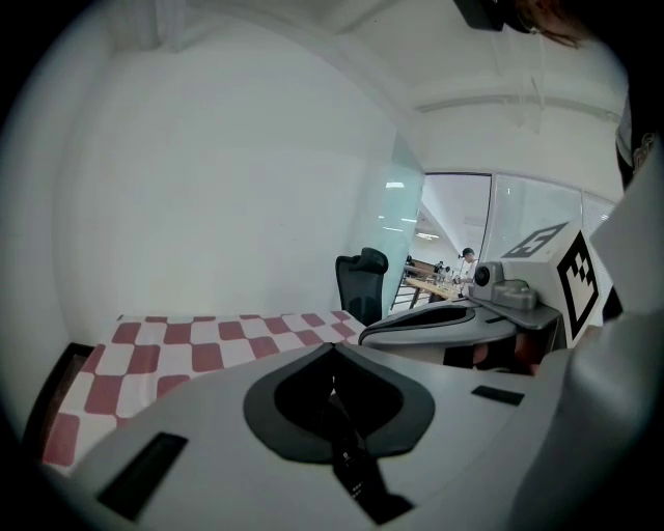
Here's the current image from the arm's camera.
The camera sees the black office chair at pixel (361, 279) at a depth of 107 cm.
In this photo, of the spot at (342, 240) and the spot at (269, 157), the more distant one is the spot at (342, 240).
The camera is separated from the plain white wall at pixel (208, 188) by 65 cm.
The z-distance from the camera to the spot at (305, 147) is 87 cm.
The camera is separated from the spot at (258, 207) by 85 cm.
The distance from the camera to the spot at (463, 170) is 131 cm.
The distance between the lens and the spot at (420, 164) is 156 cm.
